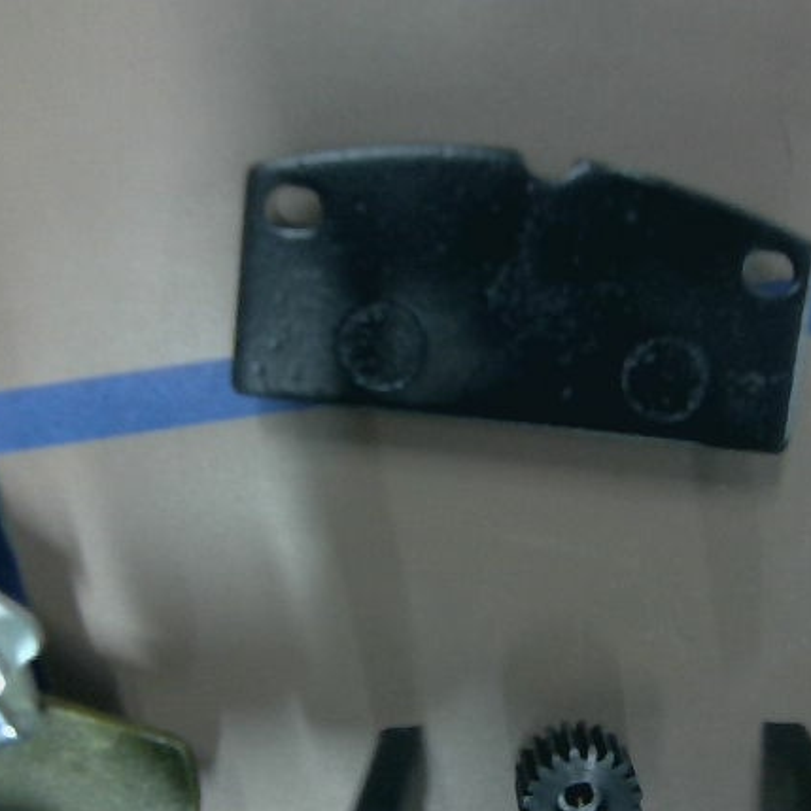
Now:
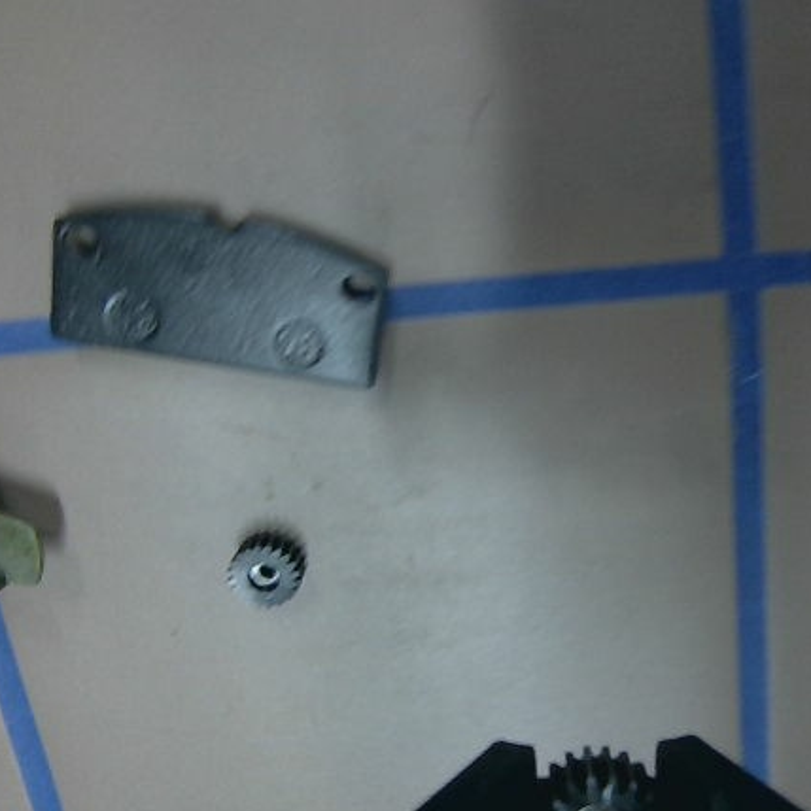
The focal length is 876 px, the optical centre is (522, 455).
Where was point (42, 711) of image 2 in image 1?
out of view
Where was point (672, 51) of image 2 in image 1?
out of view
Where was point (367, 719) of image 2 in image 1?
out of view
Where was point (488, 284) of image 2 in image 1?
out of view
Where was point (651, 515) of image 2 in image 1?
out of view
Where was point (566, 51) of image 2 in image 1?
out of view
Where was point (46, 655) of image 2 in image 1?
out of view
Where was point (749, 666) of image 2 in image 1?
out of view
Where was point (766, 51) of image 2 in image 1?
out of view
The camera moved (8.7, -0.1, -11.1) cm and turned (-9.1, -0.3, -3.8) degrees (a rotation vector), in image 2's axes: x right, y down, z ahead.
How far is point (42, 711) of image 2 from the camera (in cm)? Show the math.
Same point in image 1: out of view, so can't triangulate
Depth ≈ 28.4 cm
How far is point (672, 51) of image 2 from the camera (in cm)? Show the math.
Same point in image 1: out of view, so can't triangulate
Depth ≈ 23.6 cm
